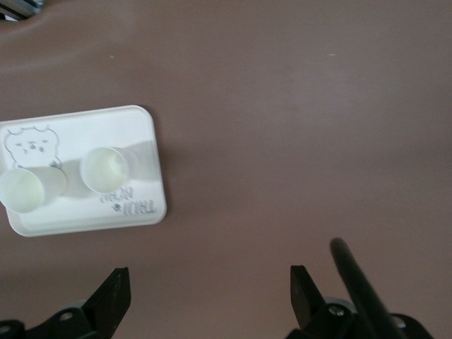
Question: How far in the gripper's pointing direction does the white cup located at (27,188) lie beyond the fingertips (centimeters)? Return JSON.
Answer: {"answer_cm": 30.1}

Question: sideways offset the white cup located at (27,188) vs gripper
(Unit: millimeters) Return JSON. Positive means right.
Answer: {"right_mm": -328}

